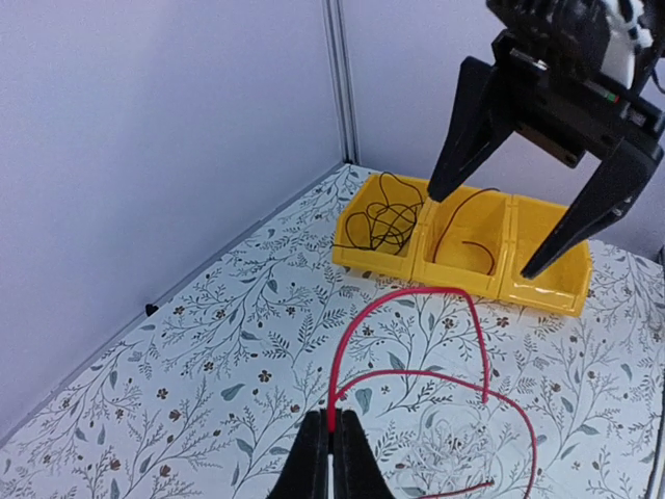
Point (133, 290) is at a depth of 51.3 centimeters.
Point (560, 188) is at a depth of 56.0 centimeters.
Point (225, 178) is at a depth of 59.7 centimeters.
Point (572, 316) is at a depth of 38.0 centimeters.
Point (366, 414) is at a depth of 36.0 centimeters.
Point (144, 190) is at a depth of 48.1 centimeters.
